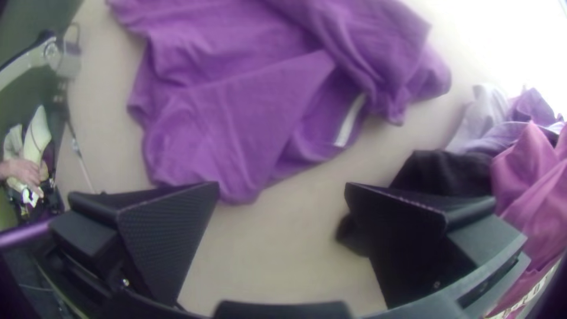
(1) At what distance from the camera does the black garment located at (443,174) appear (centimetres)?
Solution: roughly 12.3 centimetres
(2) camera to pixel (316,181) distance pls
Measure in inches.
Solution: roughly 8.1 inches
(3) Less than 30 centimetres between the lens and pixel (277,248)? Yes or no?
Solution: yes
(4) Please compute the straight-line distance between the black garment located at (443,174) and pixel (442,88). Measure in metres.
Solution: roughly 0.112 metres
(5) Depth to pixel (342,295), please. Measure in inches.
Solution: roughly 8.0 inches
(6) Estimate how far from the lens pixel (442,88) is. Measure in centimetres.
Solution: roughly 17.5 centimetres
